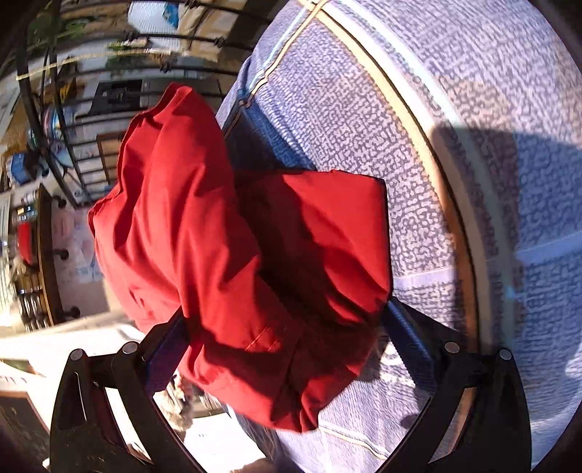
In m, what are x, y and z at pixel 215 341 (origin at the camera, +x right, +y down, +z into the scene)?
(-0.034, 0.049, 0.093)

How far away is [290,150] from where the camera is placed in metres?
0.129

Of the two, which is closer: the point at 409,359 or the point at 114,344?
the point at 409,359

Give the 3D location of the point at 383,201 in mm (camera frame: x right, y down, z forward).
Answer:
(40, -15, 89)

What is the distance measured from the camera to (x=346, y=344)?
3.96 inches

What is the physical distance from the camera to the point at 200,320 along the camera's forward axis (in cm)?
9.6

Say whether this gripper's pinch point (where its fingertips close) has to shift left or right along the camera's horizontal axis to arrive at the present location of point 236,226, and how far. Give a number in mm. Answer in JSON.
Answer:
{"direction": "left", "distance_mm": 25}

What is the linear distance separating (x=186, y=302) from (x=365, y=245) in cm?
8.6

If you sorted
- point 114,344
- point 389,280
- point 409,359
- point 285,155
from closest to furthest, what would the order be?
point 409,359 → point 389,280 → point 285,155 → point 114,344

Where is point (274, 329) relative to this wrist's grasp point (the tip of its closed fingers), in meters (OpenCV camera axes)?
(-0.007, 0.004, -0.035)

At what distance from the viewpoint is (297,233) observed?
0.116 meters

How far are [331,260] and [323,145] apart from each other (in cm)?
5.8

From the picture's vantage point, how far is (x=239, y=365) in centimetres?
8.8

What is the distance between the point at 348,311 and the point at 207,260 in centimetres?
6.9

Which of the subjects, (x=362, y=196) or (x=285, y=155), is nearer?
(x=362, y=196)

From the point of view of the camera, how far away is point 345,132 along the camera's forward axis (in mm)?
96

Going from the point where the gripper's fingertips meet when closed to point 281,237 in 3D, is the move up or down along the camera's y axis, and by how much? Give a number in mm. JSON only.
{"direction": "up", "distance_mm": 36}

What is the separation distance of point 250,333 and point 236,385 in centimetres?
2.8

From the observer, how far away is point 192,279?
95 millimetres

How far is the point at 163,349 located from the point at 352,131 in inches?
4.85

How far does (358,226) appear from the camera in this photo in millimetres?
96

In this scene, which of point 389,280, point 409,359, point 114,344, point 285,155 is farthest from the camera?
point 114,344

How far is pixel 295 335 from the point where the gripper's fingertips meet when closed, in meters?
0.032

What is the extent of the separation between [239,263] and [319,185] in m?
0.052

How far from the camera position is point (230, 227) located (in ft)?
0.318

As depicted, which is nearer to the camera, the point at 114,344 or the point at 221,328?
the point at 221,328

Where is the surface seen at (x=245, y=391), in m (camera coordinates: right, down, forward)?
(-0.020, 0.071, 0.084)
